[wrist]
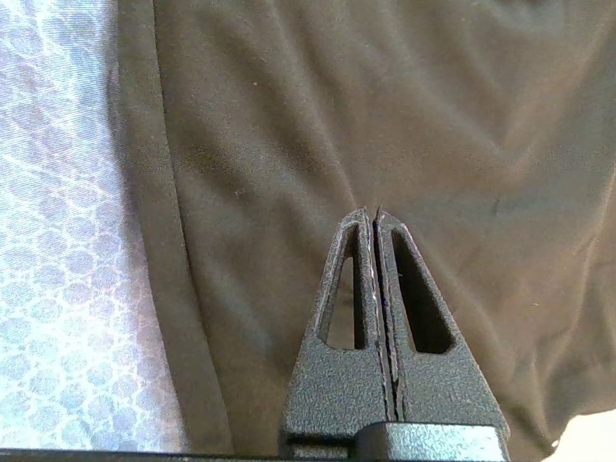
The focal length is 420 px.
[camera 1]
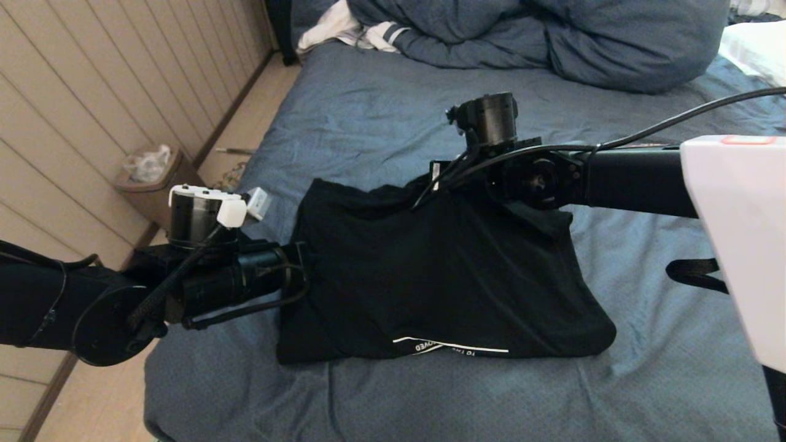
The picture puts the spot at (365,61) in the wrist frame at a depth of 15.0 centimetres.
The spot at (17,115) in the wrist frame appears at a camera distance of 11.4 centimetres.
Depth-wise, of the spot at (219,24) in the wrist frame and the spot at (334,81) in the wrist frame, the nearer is the spot at (219,24) in the wrist frame.
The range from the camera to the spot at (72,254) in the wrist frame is 12.1 centimetres.
